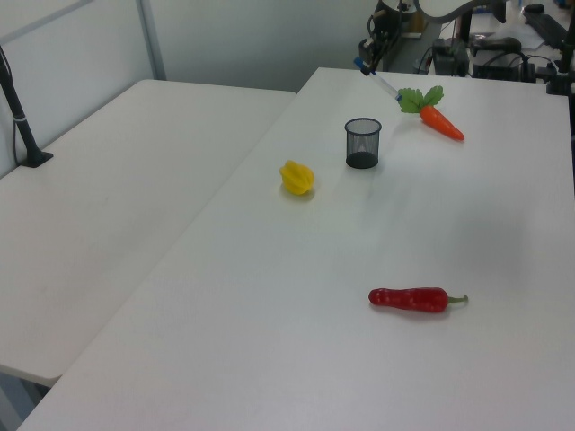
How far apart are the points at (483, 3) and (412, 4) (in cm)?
18.3
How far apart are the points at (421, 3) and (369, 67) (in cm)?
27.4
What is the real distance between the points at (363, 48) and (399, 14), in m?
0.10
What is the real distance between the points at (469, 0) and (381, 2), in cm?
22.9
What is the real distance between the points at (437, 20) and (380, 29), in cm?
17.7
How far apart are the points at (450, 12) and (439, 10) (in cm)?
1.9
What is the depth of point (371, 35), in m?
1.14
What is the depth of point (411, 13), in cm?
110.9
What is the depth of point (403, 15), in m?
1.10
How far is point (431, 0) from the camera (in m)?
0.94
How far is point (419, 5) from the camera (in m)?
0.97
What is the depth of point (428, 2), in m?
0.94
